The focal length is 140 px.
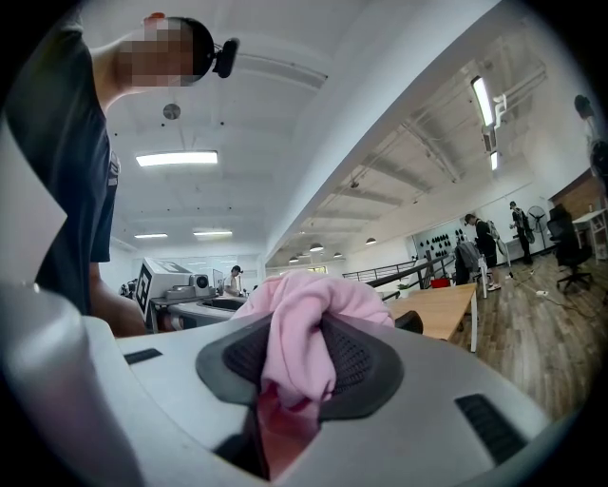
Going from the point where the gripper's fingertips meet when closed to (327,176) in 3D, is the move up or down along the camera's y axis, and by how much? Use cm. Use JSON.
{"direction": "up", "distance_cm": 79.3}

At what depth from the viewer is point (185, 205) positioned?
3944 mm

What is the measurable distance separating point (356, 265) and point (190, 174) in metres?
6.979

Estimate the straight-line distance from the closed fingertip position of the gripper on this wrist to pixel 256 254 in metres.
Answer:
6.039

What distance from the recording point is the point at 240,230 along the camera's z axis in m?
5.637

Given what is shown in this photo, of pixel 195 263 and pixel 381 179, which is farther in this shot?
pixel 195 263

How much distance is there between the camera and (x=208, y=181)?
10.580 ft

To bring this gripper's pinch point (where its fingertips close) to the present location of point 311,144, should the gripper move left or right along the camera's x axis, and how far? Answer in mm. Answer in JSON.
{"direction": "right", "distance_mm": 135}

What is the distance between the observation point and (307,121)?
1882mm

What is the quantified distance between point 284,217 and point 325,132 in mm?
1895

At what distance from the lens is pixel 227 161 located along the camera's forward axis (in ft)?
9.105

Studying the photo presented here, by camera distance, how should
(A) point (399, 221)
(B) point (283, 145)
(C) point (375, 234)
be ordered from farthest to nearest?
1. (C) point (375, 234)
2. (A) point (399, 221)
3. (B) point (283, 145)

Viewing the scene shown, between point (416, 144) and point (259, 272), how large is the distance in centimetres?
650.8

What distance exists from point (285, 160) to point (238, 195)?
81.06 inches

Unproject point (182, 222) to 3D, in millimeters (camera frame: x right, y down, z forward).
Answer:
(-4604, -787, 4600)

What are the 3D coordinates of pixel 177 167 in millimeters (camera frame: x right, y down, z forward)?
(-2912, -1737, 2499)

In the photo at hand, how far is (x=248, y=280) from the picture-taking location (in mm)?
5621

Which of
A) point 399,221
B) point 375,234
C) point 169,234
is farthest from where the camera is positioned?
point 375,234

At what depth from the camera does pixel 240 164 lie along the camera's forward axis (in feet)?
9.690

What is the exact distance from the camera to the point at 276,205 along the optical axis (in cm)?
366.9

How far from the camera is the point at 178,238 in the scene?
4748mm

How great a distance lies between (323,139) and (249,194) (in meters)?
3.195

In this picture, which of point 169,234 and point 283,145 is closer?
point 283,145

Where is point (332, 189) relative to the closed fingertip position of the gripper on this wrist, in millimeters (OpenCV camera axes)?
(378, -714, 1618)

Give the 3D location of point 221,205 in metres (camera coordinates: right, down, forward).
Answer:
(-2.720, -1.236, 4.429)

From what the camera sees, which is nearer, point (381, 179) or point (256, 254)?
point (381, 179)

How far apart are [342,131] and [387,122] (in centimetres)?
51.1
